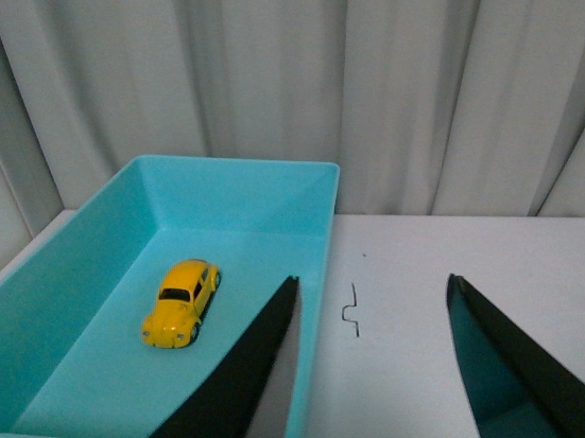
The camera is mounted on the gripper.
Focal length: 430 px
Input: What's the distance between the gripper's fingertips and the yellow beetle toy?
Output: Around 32.6 centimeters, I'd say.
